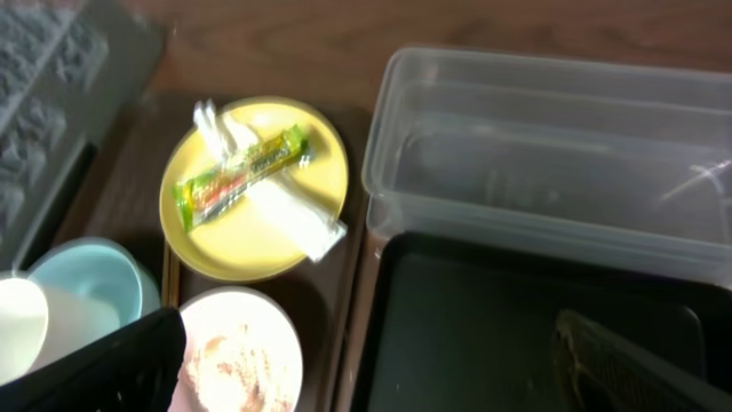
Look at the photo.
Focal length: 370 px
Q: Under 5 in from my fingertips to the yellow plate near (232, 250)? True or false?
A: False
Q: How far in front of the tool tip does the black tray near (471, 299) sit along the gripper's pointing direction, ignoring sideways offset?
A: 18.7 cm
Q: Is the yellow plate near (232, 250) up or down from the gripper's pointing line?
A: Down
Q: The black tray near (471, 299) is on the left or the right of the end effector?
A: Right
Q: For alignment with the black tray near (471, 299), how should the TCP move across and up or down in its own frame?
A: Right: 9.4 cm; down: 13.7 cm
